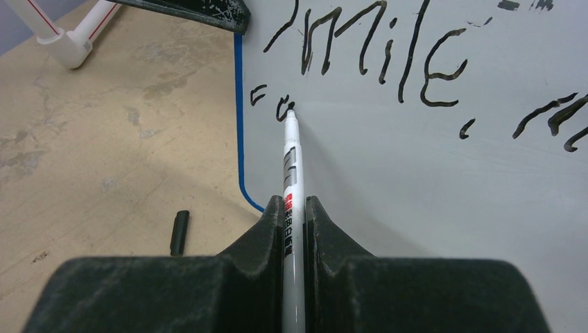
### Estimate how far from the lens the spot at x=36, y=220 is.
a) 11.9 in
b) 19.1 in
a)

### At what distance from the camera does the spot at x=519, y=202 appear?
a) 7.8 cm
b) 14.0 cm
b)

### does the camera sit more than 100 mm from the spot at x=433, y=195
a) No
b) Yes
b)

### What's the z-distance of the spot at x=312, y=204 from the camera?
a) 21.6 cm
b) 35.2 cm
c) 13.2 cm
c)

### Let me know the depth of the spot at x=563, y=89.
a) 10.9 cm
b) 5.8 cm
a)

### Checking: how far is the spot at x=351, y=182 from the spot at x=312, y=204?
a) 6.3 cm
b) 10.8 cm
a)

